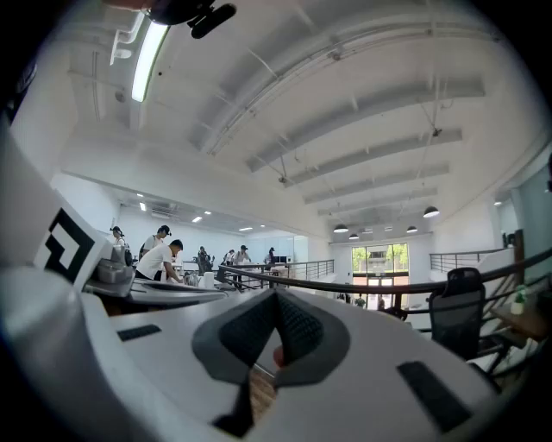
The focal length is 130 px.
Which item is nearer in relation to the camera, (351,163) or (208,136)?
(208,136)

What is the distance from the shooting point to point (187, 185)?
2.196 metres

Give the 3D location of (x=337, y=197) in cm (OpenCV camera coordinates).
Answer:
(223.4, -94.7, 456.5)

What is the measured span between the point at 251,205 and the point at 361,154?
3.195 m

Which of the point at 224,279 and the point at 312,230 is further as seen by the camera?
the point at 312,230

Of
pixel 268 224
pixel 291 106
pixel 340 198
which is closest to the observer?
pixel 291 106

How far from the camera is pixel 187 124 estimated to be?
1797 mm

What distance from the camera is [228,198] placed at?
2.832 m

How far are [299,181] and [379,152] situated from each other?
239.3cm

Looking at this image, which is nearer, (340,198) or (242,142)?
(242,142)

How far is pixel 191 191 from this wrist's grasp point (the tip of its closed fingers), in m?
2.796

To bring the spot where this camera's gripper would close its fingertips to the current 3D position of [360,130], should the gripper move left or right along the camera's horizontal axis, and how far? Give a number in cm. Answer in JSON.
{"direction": "right", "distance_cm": 174.7}

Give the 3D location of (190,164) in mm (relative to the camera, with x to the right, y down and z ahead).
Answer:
(-1794, -1193, 2249)

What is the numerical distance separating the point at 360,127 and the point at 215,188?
3333mm

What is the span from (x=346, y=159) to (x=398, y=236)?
4.698m

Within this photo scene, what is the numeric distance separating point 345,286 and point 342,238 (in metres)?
6.019

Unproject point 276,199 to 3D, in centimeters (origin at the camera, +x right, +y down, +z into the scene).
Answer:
(-4.2, -72.3, 409.0)

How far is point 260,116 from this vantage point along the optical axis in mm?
1917

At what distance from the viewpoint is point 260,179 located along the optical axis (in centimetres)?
360.0

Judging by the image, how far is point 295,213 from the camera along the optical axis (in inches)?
188.52

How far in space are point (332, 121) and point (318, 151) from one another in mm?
970

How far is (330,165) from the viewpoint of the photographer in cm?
334.6

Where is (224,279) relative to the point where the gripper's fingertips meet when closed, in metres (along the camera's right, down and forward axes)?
(-1.057, 1.083, 2.285)

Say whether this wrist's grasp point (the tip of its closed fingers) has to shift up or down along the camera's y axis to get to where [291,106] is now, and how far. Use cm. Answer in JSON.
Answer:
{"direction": "up", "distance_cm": 199.6}

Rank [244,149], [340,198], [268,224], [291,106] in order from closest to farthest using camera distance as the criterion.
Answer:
1. [291,106]
2. [244,149]
3. [268,224]
4. [340,198]

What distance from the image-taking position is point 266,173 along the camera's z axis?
3.580 metres

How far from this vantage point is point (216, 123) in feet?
6.018
